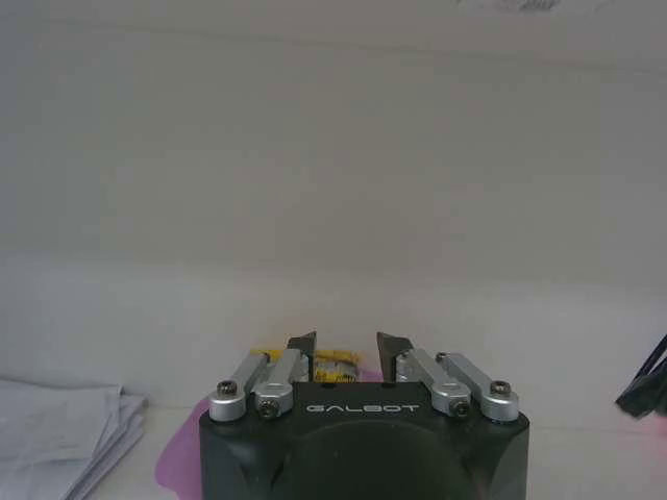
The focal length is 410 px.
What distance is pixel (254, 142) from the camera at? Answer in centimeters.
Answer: 36.4 cm
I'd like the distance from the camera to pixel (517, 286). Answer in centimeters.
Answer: 40.6 cm
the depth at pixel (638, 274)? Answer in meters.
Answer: 0.404 m
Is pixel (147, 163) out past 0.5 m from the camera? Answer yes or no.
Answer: No
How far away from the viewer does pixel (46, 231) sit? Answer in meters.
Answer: 0.377 m
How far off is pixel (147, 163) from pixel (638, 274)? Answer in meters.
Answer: 0.485 m
